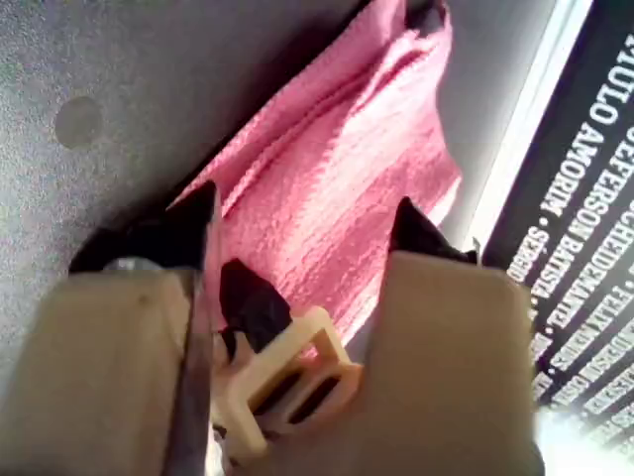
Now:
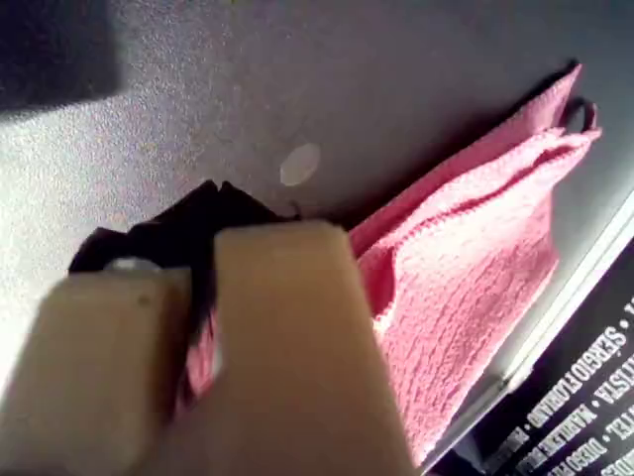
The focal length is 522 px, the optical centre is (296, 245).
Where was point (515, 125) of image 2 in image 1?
[350, 36]
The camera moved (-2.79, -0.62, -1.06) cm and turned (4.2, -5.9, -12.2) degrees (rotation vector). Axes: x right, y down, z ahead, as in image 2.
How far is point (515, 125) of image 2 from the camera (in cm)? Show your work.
Match in image 1: (350, 36)
Lens distortion: small
Corrected for the turn = (350, 36) rotated by (-4.2, 5.9, 12.2) degrees = (442, 97)
Disparity in x = 442 - 515 = -73 px
Pixels from centre = 442 - 296 = 146 px
Depth = (focal length · move right - pixels from centre · move ahead) / disparity = (522 · (-2.79) - 146 · (-1.06)) / (-73) = (-1456.38 - (-154.76)) / (-73) = -1301.62 / (-73) = 17.8 cm
